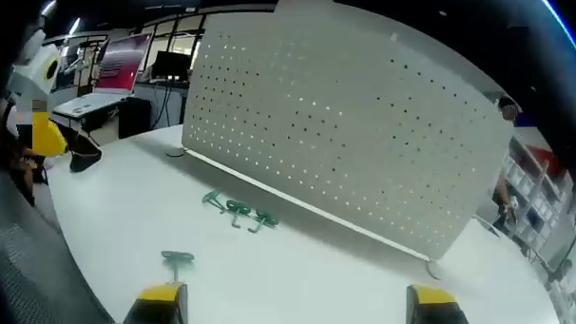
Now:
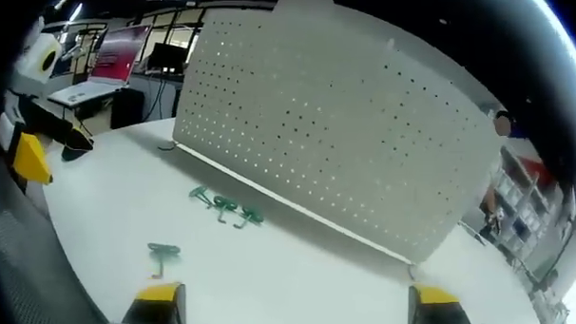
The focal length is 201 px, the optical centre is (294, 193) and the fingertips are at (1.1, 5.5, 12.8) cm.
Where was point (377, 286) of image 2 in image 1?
[396, 284]
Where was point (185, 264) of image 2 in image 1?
[199, 271]
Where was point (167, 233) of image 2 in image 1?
[180, 241]
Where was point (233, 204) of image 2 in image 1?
[246, 208]
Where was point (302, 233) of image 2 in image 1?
[318, 234]
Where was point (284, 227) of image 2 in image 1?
[299, 229]
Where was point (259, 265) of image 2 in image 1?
[276, 268]
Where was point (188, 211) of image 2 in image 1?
[201, 217]
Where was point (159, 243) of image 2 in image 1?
[172, 251]
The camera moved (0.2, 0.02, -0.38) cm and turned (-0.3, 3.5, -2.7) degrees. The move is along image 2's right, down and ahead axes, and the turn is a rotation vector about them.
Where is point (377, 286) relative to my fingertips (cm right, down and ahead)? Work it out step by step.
Match in image 1: (396, 284)
Lens distortion: too large to triangulate
Estimated depth: about 30.9 cm
Right of the camera: about 14.8 cm
Down from the camera: about 16.6 cm
Offset = (right, down, depth) - fingertips = (14.8, 16.6, 30.9) - (1.1, 5.5, 12.8) = (13.7, 11.1, 18.1) cm
Between the fingers? no
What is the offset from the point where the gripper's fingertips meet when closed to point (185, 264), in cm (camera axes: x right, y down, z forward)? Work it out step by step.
Match in image 1: (199, 271)
Lens distortion: too large to triangulate
Estimated depth: about 21.7 cm
Right of the camera: about -13.8 cm
Down from the camera: about 9.0 cm
Offset = (right, down, depth) - fingertips = (-13.8, 9.0, 21.7) - (1.1, 5.5, 12.8) = (-14.9, 3.5, 8.9) cm
Between the fingers? no
